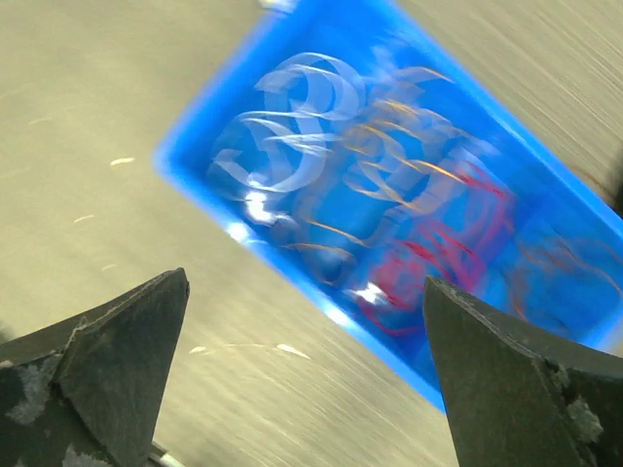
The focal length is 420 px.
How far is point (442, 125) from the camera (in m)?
0.370
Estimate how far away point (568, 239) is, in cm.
37.3
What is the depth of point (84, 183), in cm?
38.1
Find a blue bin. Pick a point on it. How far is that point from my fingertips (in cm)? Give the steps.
Where the fingertips would meet: pixel (302, 282), depth ≈ 14.9 cm
Blue bin: pixel (349, 155), depth ≈ 38.2 cm
Forward = object depth - fingertip depth = 38.2 - 14.9 = 23.3 cm
Right of the fingertips ≈ 3.8 cm
Down from the fingertips ≈ -8.9 cm
Straight-line distance = √(forward² + right² + down²) = √(23.3² + 3.8² + (-8.9)²) = 25.2 cm
